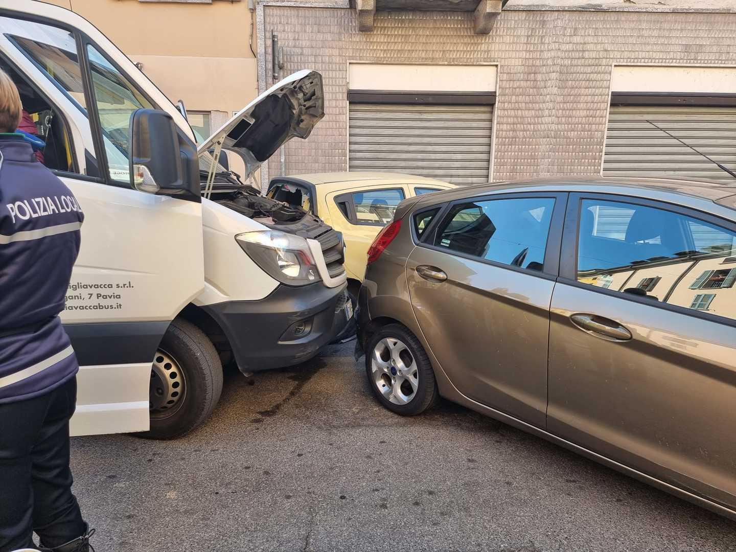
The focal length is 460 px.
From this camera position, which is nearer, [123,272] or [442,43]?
[123,272]

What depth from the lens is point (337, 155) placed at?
31.8 feet

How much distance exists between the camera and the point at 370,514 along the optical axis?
7.51 ft

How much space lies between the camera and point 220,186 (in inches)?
141

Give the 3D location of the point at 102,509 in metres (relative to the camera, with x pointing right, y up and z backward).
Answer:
(-1.34, -1.18, -2.33)

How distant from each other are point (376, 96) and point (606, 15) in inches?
189

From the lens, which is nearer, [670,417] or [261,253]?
[670,417]

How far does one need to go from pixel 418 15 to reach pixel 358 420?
8.65 meters

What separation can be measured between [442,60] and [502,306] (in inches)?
322

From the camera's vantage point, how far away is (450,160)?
33.0ft

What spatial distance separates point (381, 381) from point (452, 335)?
2.63 feet

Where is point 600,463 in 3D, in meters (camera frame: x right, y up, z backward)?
(1.20, -0.97, -2.39)

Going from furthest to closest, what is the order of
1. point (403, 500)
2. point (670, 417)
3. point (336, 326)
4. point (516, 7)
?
point (516, 7), point (336, 326), point (403, 500), point (670, 417)

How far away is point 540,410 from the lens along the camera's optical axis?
8.06 ft

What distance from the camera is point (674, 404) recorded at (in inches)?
78.0

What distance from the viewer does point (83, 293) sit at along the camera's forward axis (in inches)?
95.8

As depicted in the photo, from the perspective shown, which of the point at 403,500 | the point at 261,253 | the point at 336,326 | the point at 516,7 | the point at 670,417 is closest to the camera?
the point at 670,417

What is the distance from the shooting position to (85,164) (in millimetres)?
2430

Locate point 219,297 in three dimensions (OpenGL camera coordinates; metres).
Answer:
(-0.89, -0.13, -2.77)

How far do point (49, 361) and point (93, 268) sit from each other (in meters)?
1.08

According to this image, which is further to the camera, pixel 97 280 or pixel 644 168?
pixel 644 168

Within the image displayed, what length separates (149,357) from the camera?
260 centimetres

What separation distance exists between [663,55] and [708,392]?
396 inches
